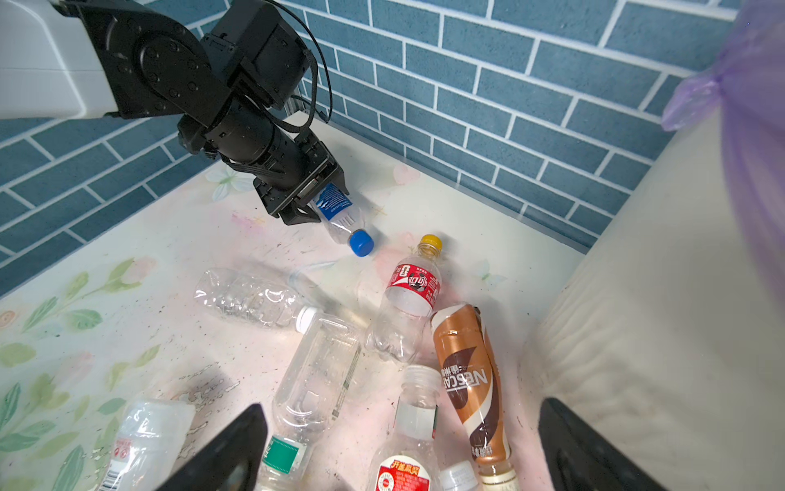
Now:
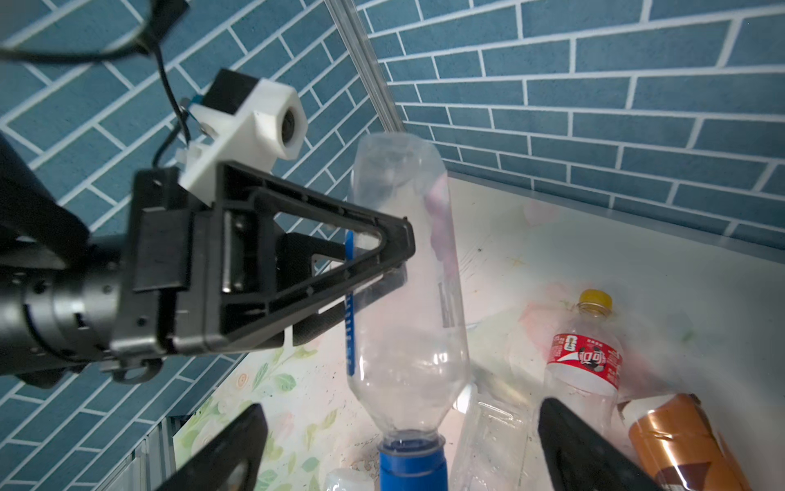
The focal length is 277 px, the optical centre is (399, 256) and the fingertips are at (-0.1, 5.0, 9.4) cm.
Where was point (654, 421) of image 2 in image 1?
[448, 323]
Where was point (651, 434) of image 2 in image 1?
[445, 333]
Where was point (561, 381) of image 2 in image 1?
[397, 309]
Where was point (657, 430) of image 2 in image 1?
[449, 329]
